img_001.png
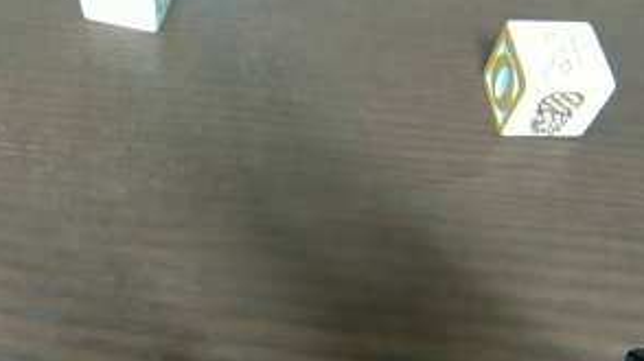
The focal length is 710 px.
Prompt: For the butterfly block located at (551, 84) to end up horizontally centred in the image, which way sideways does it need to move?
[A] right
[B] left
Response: B

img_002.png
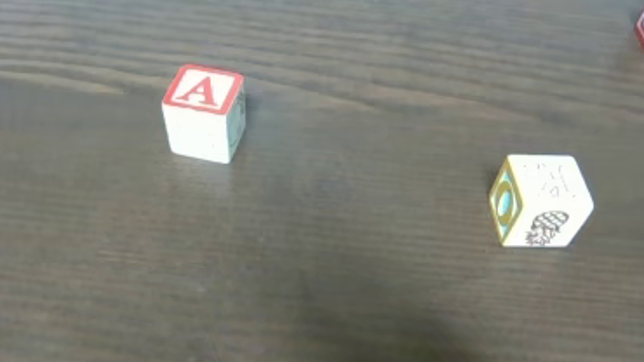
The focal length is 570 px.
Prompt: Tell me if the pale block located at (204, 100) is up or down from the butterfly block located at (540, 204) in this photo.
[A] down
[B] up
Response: B

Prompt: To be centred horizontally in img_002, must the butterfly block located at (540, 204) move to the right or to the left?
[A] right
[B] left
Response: B

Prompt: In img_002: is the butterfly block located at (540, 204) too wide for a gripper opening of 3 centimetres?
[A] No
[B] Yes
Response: B

